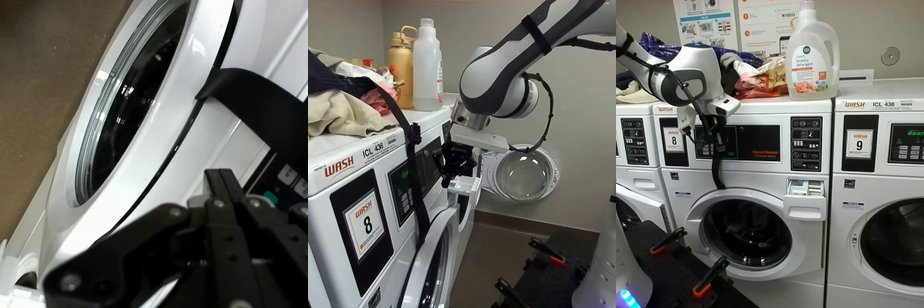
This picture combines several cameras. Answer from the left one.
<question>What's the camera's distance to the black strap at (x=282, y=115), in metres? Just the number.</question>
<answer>0.213</answer>
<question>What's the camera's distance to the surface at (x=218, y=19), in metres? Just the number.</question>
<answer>0.335</answer>
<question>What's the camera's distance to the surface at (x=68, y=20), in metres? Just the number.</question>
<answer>0.965</answer>
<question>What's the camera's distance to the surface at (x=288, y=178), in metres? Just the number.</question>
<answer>0.209</answer>
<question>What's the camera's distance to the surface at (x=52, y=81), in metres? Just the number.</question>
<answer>1.018</answer>
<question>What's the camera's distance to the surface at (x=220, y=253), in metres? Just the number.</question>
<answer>0.090</answer>
